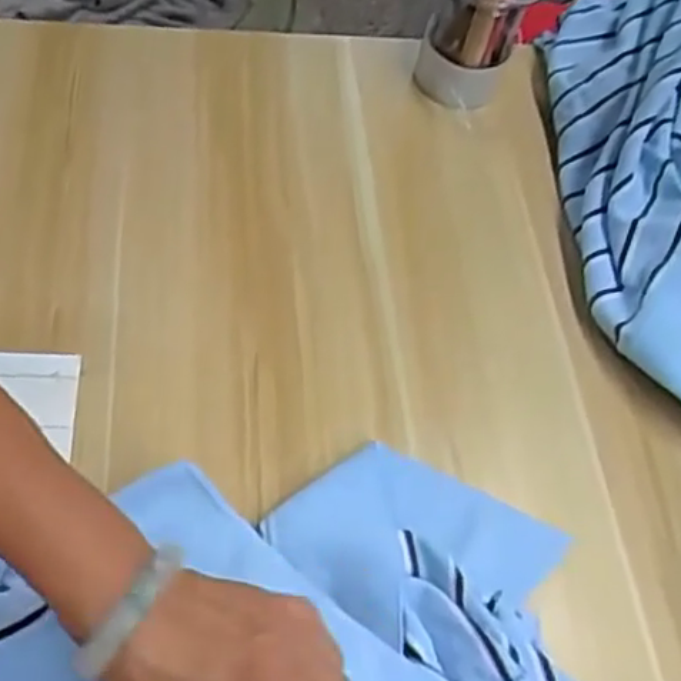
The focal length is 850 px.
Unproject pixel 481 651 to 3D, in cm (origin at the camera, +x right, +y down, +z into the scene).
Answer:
(7.8, 17.9, 51.3)

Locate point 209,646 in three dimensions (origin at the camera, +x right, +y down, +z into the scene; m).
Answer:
(-0.054, 0.122, 0.342)

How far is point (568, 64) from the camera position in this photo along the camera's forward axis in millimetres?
826

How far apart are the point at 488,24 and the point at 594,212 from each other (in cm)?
19.2

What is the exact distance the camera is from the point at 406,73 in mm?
857

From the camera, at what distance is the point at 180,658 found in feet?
1.117

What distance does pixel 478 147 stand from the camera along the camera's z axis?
2.608 feet

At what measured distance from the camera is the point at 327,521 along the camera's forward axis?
55.7 centimetres

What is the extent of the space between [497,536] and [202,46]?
0.518 meters

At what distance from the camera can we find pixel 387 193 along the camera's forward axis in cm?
87.5

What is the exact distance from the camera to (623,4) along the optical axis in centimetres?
84.7

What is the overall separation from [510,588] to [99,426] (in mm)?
307

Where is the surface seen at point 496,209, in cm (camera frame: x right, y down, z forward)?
(13.3, -11.8, 77.4)

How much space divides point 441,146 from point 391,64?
0.353 feet

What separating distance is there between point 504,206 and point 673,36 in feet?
0.669

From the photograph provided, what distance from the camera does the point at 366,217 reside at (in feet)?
2.618

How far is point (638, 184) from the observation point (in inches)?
28.61
